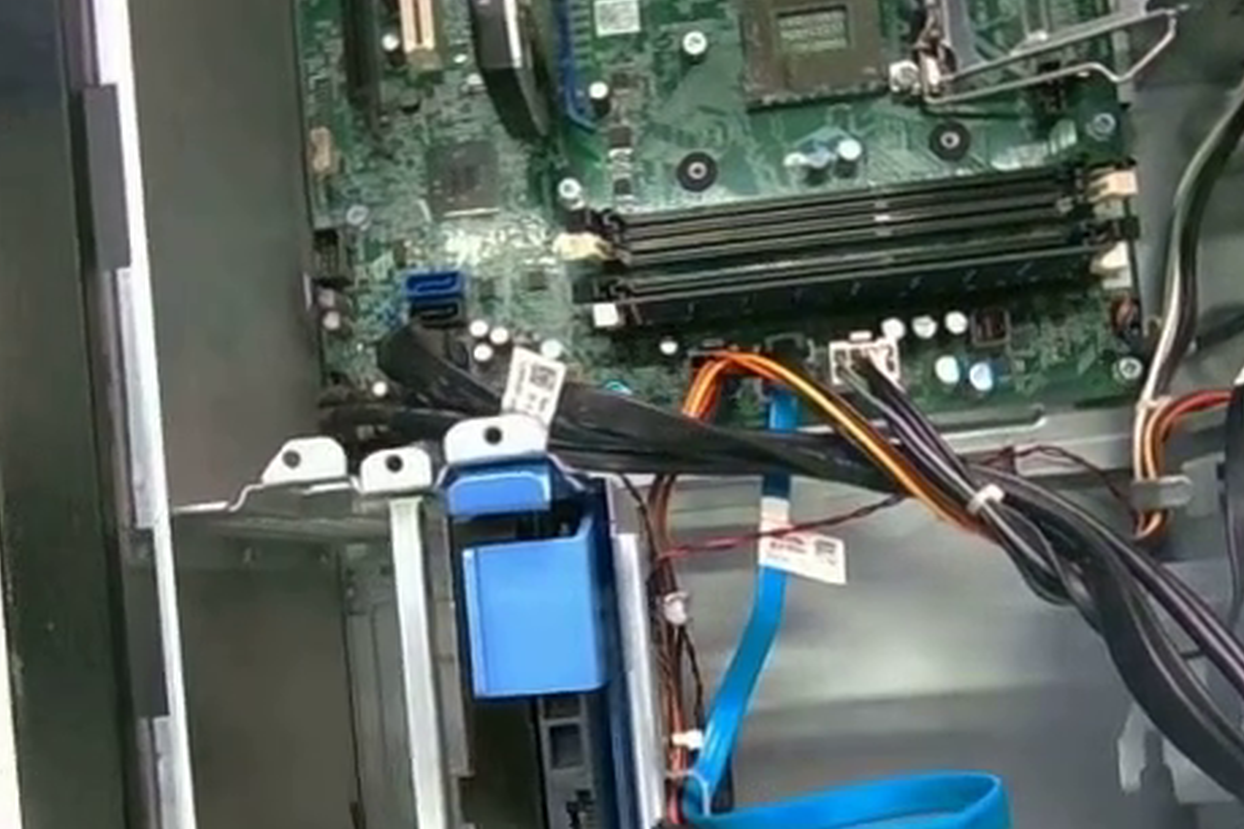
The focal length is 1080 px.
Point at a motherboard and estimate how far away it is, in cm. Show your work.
Position in the image: (627, 134)
Opposite edges: (310, 154), (1126, 154)
Apparent size = 1126 - 310 = 816 px
Actual size ≈ 24.5 cm
Depth = focal length · actual size / apparent size = 1080 · 24.5 / 816 = 32.4 cm
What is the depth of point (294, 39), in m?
0.334
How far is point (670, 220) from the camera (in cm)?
31.9
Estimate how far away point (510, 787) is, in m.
0.190
